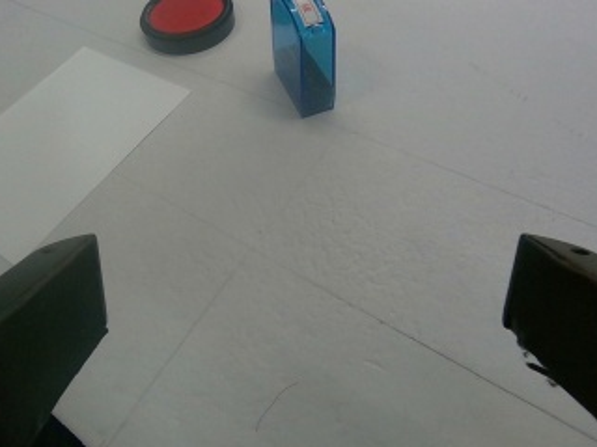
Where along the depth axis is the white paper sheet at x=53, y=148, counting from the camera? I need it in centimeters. Approximately 23.9cm.
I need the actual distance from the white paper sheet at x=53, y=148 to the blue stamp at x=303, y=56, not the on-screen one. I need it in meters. Somewhere around 0.162m.
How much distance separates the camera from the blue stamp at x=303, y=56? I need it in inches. The depth is 8.2in.
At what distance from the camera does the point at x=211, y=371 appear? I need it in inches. Somewhere near 6.7in.
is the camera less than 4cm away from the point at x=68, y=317 No.
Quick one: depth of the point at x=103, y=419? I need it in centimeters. Estimated at 16.1cm.
